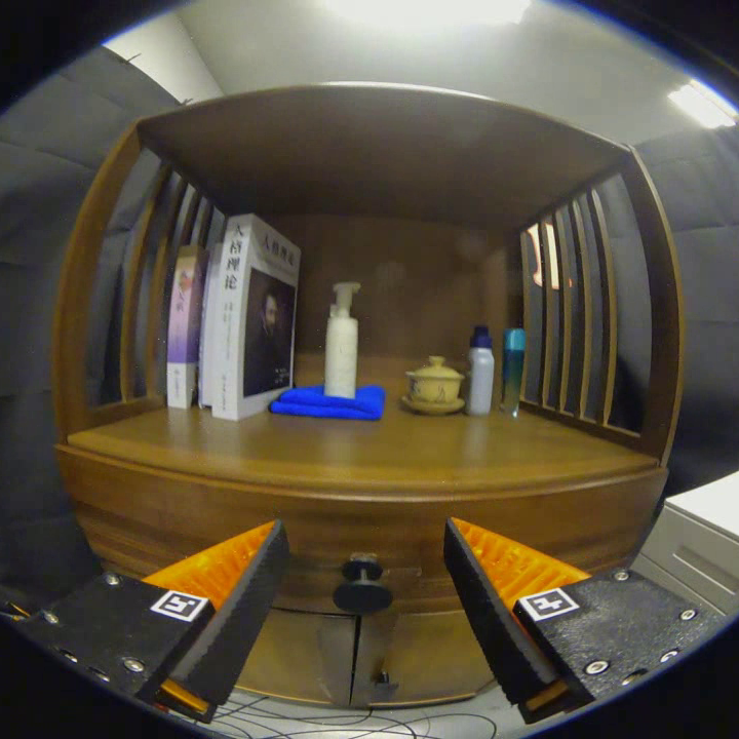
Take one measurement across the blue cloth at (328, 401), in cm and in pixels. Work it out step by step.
True span ≈ 13.8 cm
Opposite edges: (273, 401), (384, 403)
Span in the image = √((384 - 273)² + (403 - 401)²) = 111 px
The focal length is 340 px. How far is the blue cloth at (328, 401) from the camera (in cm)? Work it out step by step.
Distance from the camera = focal length × true span / span in the image = 340 × 13.8 / 111 = 42.3 cm
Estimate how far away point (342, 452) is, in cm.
27.2
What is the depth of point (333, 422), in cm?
37.9
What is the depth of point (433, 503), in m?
0.196
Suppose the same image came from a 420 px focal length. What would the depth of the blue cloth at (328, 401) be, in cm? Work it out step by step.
Distance from the camera = focal length × true span / span in the image = 420 × 13.8 / 111 = 52.2 cm
